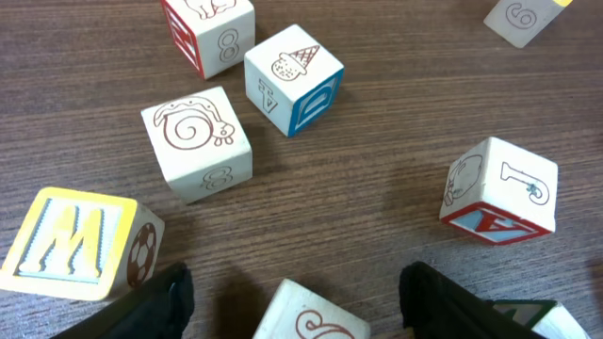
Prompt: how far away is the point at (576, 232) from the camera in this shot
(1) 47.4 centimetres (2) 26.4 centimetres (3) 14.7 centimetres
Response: 3

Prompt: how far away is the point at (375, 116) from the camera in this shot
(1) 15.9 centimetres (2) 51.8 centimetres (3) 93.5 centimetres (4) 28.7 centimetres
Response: 1

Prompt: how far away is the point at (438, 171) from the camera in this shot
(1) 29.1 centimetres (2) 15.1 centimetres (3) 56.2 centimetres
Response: 2

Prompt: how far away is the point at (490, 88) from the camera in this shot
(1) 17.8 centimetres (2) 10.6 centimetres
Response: 1

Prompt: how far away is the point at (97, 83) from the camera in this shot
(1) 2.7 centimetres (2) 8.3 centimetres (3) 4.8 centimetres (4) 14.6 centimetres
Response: 4

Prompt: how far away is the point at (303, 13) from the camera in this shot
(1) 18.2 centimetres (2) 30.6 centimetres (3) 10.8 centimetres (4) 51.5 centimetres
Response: 1

